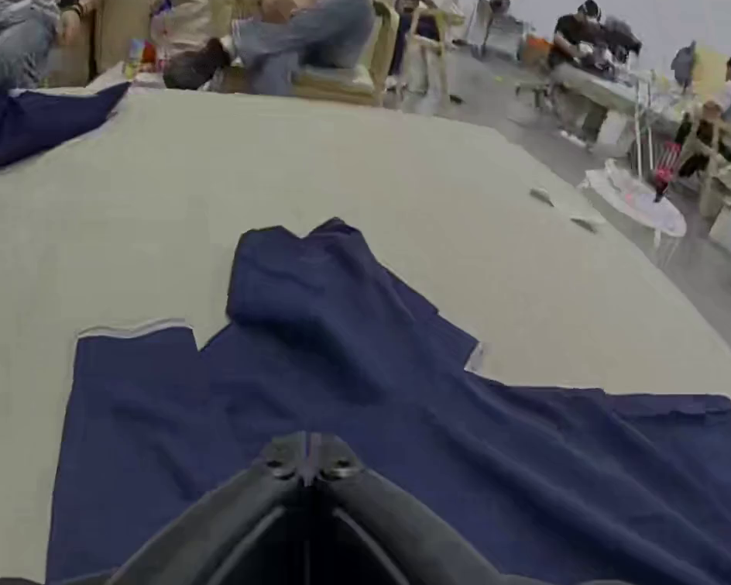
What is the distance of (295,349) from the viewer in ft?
1.12

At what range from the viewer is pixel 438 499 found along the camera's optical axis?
0.26 metres

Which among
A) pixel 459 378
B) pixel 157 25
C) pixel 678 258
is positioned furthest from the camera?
pixel 678 258

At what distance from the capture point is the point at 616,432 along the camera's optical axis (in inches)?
13.25

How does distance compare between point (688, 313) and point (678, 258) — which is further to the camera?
point (678, 258)

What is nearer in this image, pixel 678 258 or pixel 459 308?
pixel 459 308

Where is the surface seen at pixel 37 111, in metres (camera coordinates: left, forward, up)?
(0.504, 0.510, 0.272)

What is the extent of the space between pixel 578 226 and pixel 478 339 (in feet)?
1.38

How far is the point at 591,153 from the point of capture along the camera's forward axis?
10.270ft

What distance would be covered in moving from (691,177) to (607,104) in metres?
1.00

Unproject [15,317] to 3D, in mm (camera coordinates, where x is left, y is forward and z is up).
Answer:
(296, 295, -29)

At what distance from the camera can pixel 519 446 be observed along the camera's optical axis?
31.1cm

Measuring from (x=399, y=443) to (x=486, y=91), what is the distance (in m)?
4.43

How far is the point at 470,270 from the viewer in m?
0.51

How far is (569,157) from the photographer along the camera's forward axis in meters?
2.83

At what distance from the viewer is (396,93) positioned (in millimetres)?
3071

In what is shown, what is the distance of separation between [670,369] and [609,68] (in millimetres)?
4309

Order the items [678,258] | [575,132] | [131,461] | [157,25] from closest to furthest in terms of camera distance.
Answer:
[131,461] < [157,25] < [678,258] < [575,132]

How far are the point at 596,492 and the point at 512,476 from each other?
0.258 feet

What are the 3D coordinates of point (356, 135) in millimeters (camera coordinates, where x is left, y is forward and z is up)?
(13, 799, 297)

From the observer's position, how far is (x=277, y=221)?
0.50 metres

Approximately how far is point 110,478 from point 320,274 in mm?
247

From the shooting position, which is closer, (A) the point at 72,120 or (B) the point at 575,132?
(A) the point at 72,120
